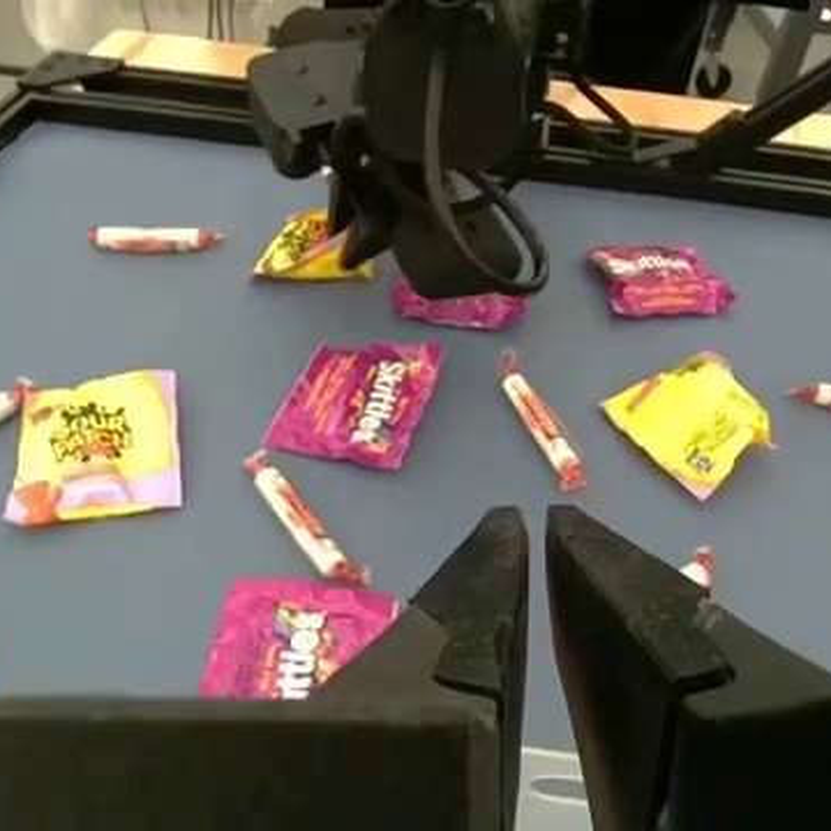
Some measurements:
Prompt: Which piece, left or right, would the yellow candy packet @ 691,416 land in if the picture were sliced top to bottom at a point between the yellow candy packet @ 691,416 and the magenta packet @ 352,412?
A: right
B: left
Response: A

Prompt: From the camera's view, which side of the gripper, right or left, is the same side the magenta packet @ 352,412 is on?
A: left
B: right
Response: A

